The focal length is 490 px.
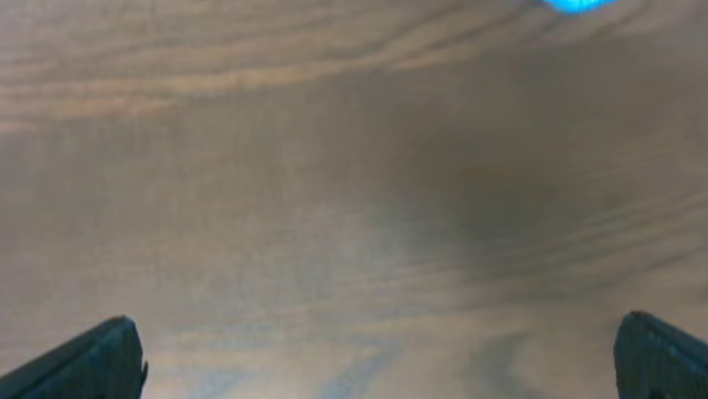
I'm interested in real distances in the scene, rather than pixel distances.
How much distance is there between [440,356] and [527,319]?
5.1 centimetres

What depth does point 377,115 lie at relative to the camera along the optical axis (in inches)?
12.41

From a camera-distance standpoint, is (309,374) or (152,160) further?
(152,160)

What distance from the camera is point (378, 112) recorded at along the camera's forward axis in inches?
12.44

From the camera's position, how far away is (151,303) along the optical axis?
0.956 feet

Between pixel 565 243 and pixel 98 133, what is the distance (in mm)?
307

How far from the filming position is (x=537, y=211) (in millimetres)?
284

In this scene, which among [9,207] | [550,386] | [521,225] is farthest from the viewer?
[9,207]

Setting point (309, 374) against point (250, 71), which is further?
point (250, 71)

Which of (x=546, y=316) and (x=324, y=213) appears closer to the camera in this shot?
(x=546, y=316)

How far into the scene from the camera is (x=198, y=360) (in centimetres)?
27.8

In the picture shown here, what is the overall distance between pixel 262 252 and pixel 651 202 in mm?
229

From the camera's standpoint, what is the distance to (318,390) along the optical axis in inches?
10.47

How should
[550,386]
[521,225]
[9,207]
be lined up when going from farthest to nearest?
[9,207]
[521,225]
[550,386]

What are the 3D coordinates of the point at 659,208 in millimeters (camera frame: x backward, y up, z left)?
(-277, -5, -177)

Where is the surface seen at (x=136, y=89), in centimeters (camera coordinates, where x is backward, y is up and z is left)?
(-34.2, 7.7, 15.2)

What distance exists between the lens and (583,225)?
278 millimetres

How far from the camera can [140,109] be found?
0.34 metres

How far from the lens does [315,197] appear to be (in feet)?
0.99

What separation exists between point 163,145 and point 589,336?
0.924 feet

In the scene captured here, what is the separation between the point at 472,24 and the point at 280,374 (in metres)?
0.25

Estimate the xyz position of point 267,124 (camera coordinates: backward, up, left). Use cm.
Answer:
(-32.2, 5.0, 5.7)

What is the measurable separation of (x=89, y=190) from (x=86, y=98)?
7.1 cm
